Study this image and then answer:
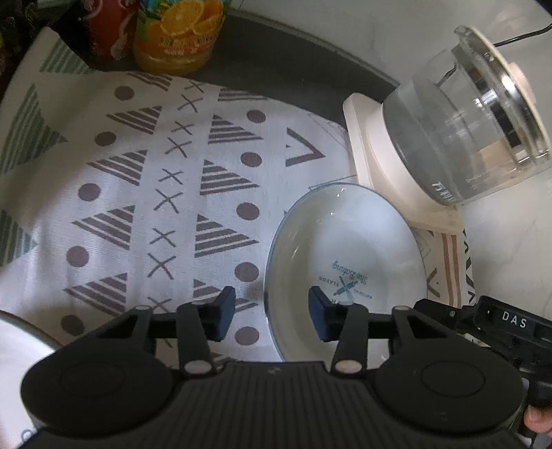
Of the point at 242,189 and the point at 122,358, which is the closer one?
the point at 122,358

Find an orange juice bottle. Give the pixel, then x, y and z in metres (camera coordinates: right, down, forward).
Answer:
[179,37], at (-0.076, -0.157, 0.156)

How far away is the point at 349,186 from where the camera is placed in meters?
0.205

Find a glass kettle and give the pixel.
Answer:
(473, 114)

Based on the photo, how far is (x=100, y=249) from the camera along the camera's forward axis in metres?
0.143

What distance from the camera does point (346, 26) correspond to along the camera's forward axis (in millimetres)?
224

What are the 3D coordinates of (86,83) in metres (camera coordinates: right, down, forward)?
(-0.165, -0.132, 0.155)

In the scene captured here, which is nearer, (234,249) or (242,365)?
(242,365)

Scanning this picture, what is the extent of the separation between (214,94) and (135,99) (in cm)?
7.3

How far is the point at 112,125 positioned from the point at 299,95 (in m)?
0.190

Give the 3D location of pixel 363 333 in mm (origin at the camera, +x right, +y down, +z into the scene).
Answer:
(31, 34, 78)

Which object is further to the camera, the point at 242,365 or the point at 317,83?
the point at 317,83

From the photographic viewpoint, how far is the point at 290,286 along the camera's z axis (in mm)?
185

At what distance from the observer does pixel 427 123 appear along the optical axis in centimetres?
18.5

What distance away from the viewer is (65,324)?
0.120 metres

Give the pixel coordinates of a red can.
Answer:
(104, 27)

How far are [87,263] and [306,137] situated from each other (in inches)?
8.55

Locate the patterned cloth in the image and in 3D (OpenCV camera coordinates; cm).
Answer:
(138, 194), at (-9.5, -2.6, 16.4)

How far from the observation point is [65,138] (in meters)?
0.144

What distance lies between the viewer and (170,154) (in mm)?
181

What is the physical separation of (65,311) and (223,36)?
28.6 cm
